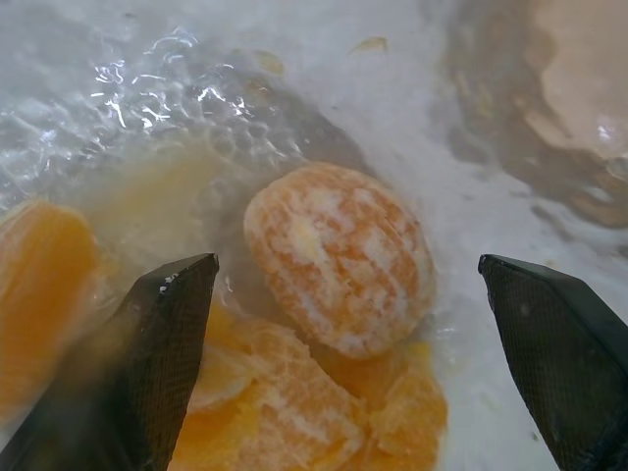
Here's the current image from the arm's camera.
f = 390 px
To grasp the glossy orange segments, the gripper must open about 44 millimeters.
